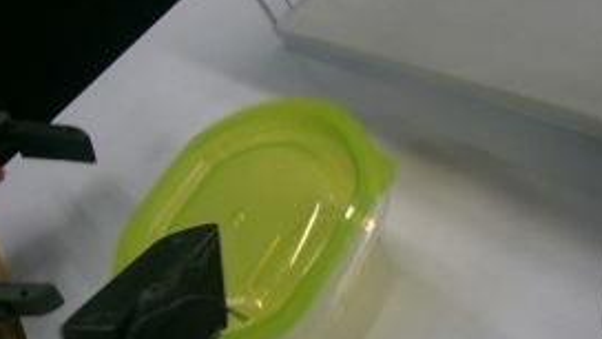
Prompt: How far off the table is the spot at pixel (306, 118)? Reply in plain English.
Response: It's 5.9 centimetres up.

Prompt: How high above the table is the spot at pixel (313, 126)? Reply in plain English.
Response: It's 5.8 centimetres up.

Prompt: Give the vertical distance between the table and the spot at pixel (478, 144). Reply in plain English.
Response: It's 0.0 centimetres up.

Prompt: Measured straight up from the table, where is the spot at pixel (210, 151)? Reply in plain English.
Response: Its height is 5.9 centimetres.

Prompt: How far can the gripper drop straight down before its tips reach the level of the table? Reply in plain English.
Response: The tips are 7.3 centimetres up.

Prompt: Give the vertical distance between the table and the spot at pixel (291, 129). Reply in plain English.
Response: Its height is 5.7 centimetres.

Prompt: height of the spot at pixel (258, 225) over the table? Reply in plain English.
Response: It's 5.3 centimetres up.

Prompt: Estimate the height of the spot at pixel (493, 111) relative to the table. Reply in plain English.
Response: It's 0.0 centimetres up.

